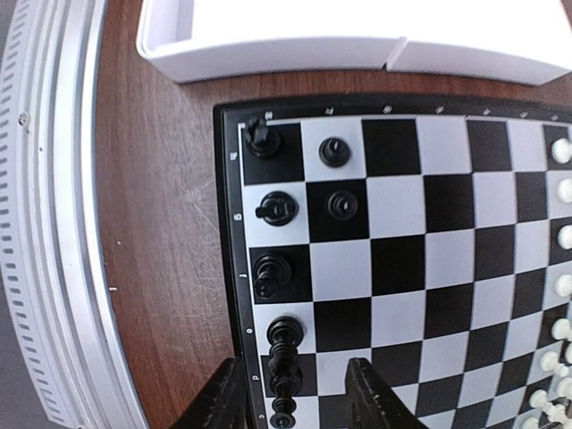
the spot at 517,300 z distance from camera ... 15.1 cm.
depth reading for the spot at 384,117 ... 15.1 cm.
the spot at 71,330 camera distance ... 18.0 cm.
real distance the spot at 71,330 to the spot at 384,117 ... 26.3 cm.
the spot at 337,274 camera distance ... 15.5 cm.
the spot at 443,306 depth value ... 15.3 cm.
distance the spot at 517,300 to the spot at 337,274 ... 12.3 cm.
range to the spot at 376,300 ... 15.5 cm.
